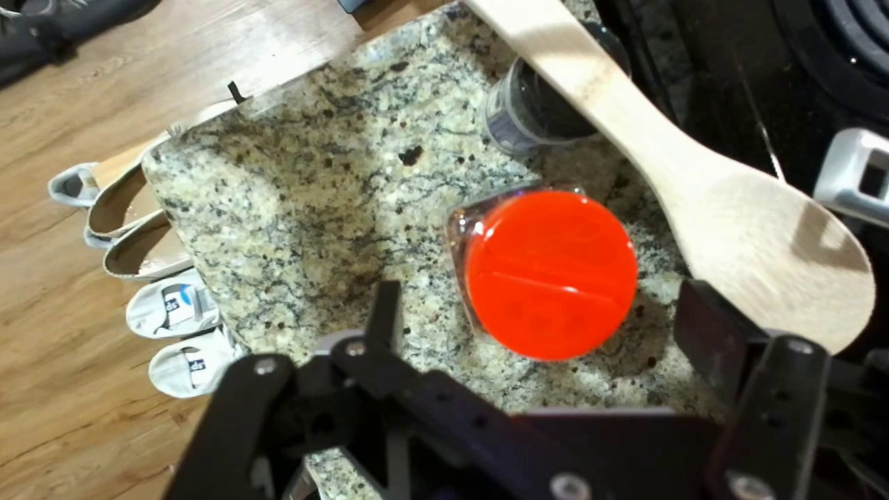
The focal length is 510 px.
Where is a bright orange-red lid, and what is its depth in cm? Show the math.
Location: (551, 259)
Opposite edges: (469, 294), (634, 255)
Span in the image = √((634 - 469)² + (294 - 255)²) = 170 px
Real span ≈ 5.5 cm
Distance from the camera = focal length × real span / span in the image = 510 × 5.5 / 170 = 16.5 cm
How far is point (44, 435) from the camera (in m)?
1.154
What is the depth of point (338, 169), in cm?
29.9
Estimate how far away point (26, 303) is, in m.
1.115
